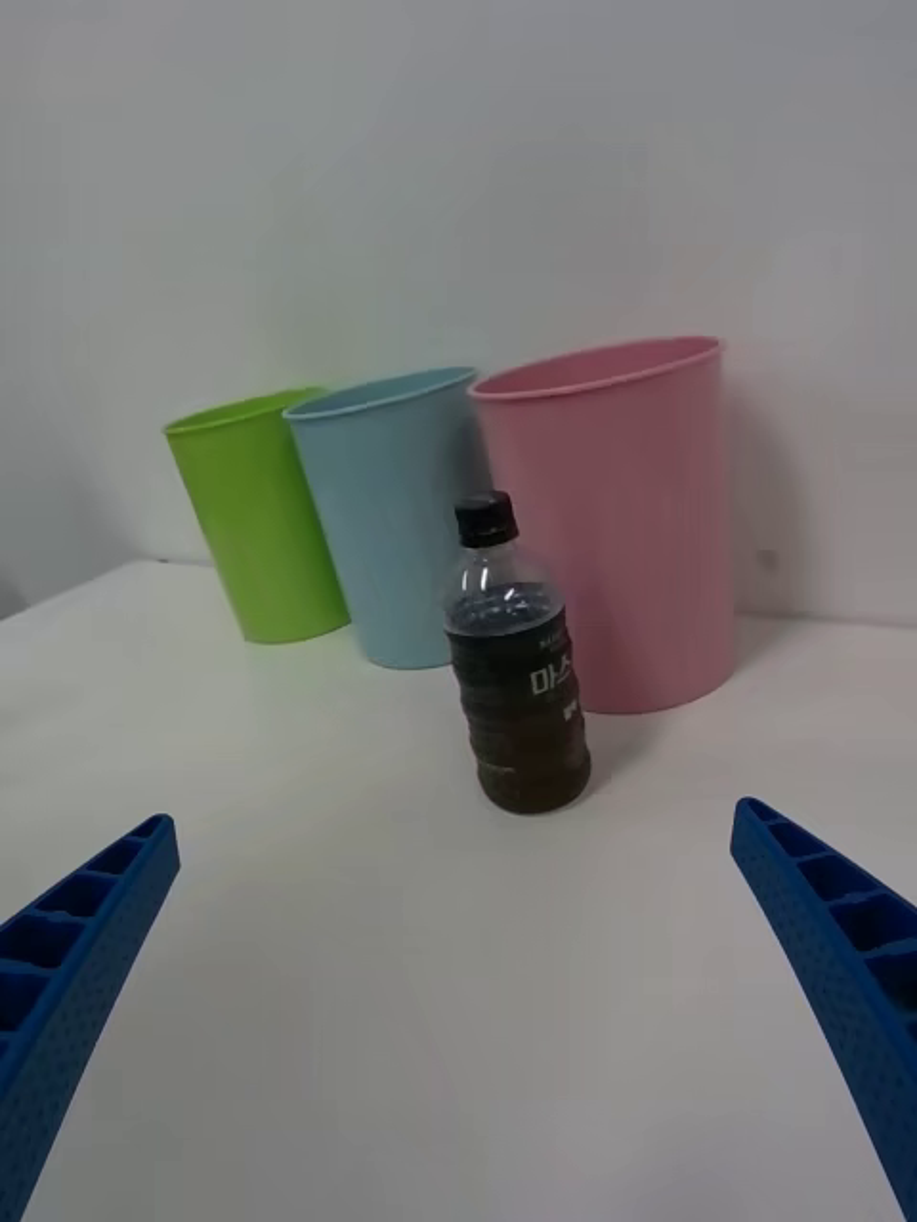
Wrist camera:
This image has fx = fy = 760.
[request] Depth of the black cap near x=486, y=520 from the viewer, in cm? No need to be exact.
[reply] 38 centimeters
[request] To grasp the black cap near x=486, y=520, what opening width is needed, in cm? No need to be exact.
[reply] 3 centimeters
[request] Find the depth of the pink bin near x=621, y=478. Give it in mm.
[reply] 441 millimeters
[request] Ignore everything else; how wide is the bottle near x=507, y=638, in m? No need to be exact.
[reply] 0.06 meters
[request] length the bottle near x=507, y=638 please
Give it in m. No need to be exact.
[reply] 0.19 meters
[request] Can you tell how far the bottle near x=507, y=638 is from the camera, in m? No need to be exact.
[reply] 0.39 meters
